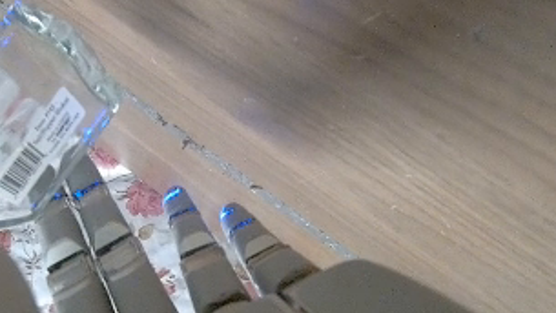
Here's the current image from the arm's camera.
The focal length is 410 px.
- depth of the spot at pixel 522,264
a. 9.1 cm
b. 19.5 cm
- b
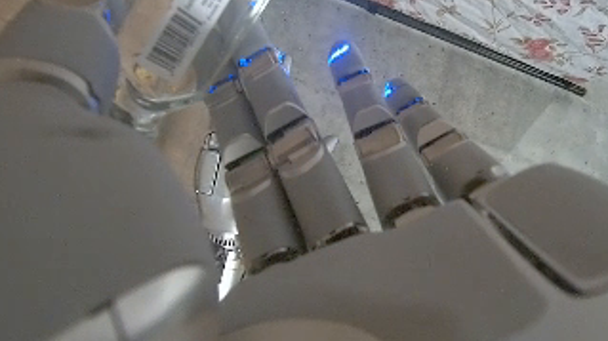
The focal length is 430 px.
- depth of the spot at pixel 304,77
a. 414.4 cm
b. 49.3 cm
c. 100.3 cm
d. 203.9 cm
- c
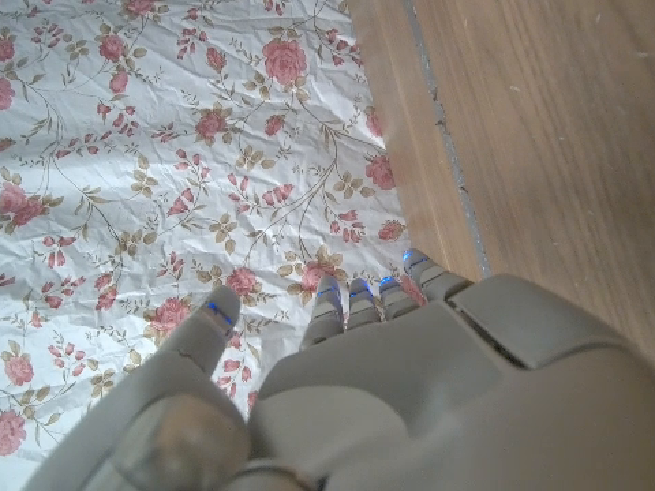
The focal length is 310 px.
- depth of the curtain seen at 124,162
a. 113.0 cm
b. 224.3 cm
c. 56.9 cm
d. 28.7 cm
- c
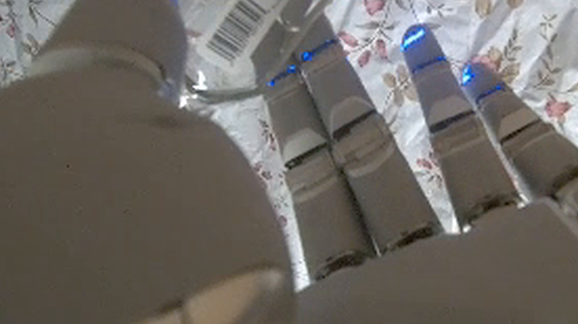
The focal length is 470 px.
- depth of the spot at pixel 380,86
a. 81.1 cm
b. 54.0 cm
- b
